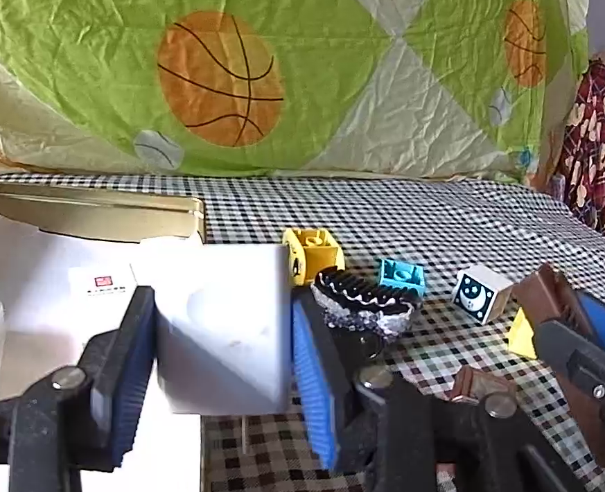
### I'd like the distance from the camera to the white plug adapter at (228,327).
1. 111.4 centimetres
2. 23.6 centimetres
3. 51.3 centimetres
4. 10.9 centimetres
4

### What's the distance to the small yellow block at (522,334) from the camera position?
1. 49.5 centimetres
2. 28.3 centimetres
2

### Compute the depth of point (160,231) in camera coordinates.
1. 141.7 centimetres
2. 33.3 centimetres
3. 68.7 centimetres
2

